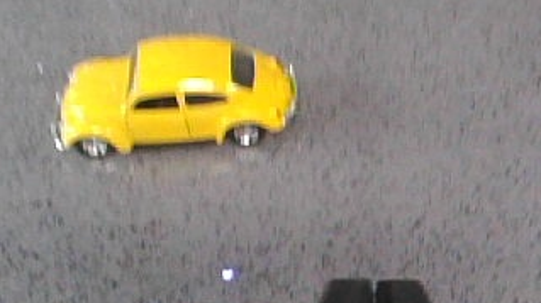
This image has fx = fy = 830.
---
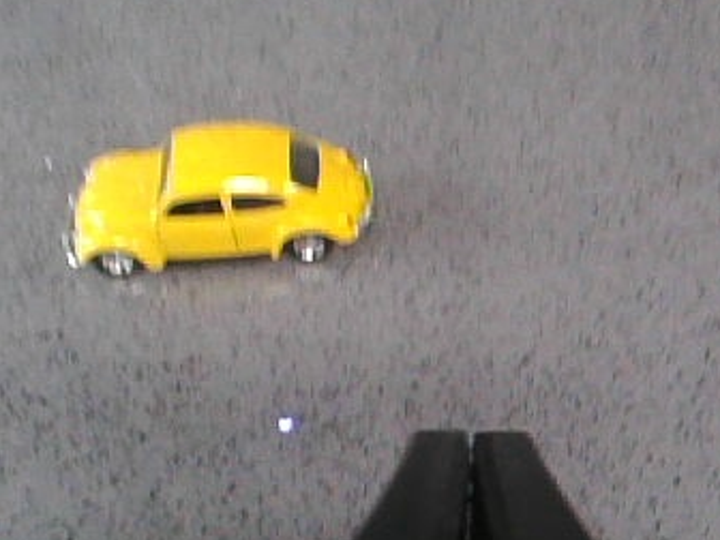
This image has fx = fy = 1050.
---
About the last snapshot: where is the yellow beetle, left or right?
left
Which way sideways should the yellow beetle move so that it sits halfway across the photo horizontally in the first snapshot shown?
right
